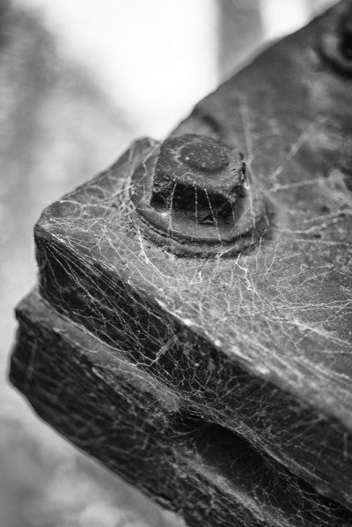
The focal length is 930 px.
Euclidean distance the hexagonal nut at pixel (x=198, y=175) to the large bolt at pixel (x=194, y=194) (mm)	7
the hexagonal nut at pixel (x=198, y=175) width (mm)	30
breadth of the large bolt at pixel (x=194, y=194) (mm)	43
the large bolt at pixel (x=194, y=194) camera range (mm)	308
the hexagonal nut at pixel (x=198, y=175) depth (from camera) (mm)	309
